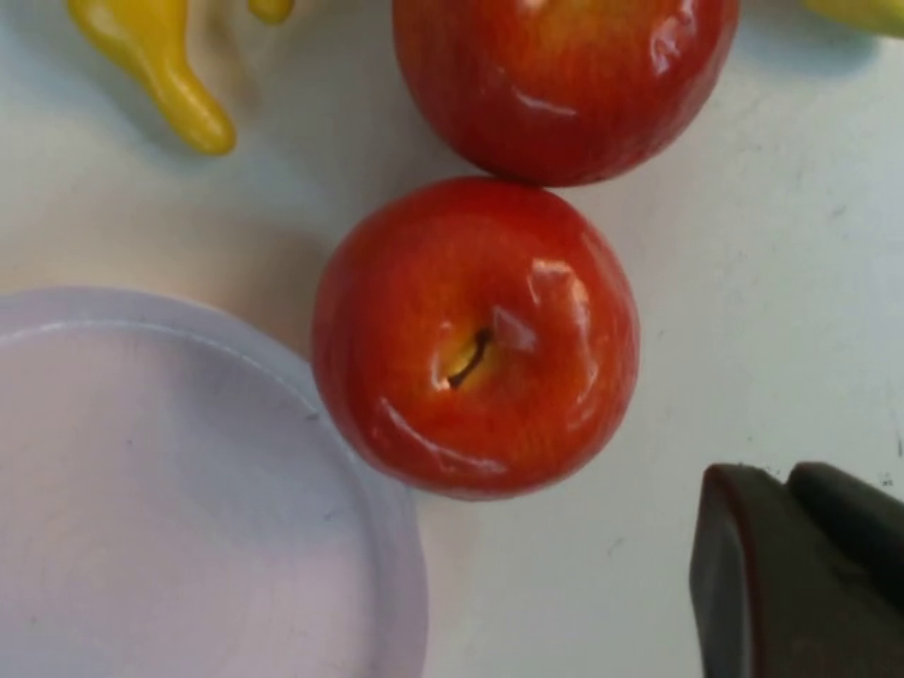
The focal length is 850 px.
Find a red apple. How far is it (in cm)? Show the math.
Pixel: (554, 92)
Opposite edges: (413, 93), (709, 93)
Size in pixels = 709 - 413 = 296 px
Physical size: about 6.7 cm
Depth = focal length * physical size / size in pixels = 850 * 6.7 / 296 = 19.2 cm
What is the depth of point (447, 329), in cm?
18.2
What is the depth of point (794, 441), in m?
0.259
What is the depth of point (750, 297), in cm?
25.2
